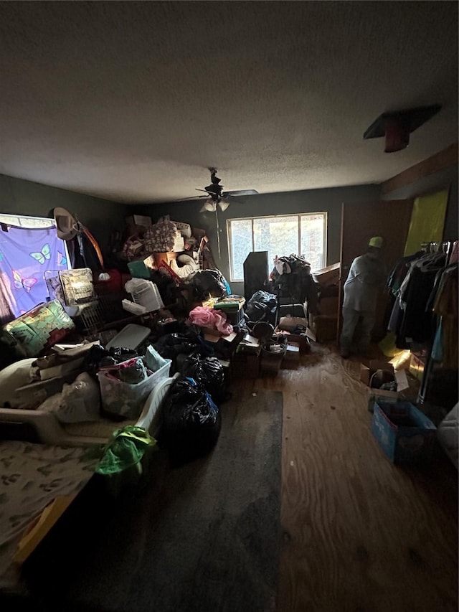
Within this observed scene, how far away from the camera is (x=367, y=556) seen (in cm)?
117

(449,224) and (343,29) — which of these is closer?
(343,29)

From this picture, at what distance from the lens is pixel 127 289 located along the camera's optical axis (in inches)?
133

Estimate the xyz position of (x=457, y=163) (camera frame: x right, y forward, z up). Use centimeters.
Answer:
(205, 221, 128)

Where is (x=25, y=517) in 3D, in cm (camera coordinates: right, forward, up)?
(-108, 131, -112)

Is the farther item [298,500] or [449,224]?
[449,224]

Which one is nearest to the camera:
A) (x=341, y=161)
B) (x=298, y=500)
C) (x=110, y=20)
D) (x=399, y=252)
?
(x=110, y=20)

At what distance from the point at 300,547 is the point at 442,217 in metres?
3.01

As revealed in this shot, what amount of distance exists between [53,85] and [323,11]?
48.1 inches

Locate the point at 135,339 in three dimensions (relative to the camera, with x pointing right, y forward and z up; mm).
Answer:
(-1090, 2865, -393)

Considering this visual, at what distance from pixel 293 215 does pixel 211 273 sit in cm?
198

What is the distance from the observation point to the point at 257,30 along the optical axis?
2.96 feet

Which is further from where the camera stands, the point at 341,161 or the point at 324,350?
the point at 324,350

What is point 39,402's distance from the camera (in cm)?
183

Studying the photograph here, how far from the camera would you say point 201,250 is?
180 inches

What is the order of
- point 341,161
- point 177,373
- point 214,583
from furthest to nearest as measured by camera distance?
point 341,161
point 177,373
point 214,583

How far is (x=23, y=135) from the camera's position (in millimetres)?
1685

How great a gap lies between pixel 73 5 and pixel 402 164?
131 inches

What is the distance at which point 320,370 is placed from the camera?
282cm

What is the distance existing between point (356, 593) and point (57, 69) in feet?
8.54

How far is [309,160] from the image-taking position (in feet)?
8.38

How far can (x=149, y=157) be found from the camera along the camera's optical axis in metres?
2.22

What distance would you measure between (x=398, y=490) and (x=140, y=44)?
255cm
